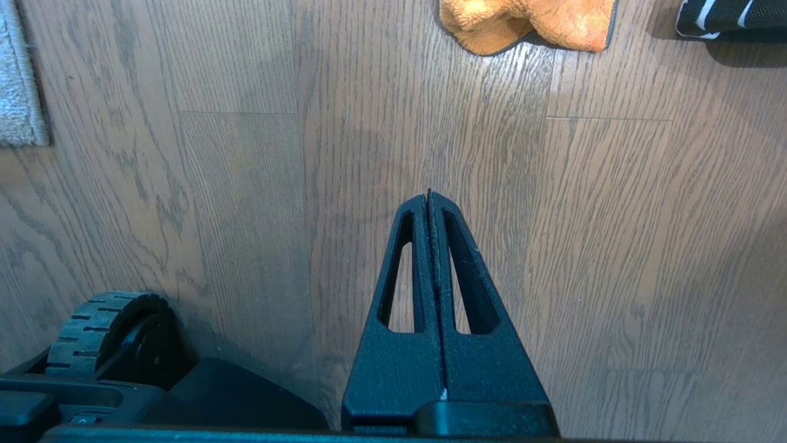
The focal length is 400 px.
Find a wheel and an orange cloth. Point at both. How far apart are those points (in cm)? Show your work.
Wheel: at (94, 331), depth: about 39.8 cm
Orange cloth: at (487, 23), depth: about 34.1 cm
Offset in the image plane: about 47.7 cm
Depth offset = 39.8 - 34.1 = 5.7 cm
Distance = sqrt(offset in the image plane^2 + depth offset^2) = sqrt(47.7^2 + 5.7^2) = 48.0 cm
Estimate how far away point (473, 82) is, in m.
0.395
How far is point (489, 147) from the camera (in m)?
0.417
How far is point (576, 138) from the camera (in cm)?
41.1
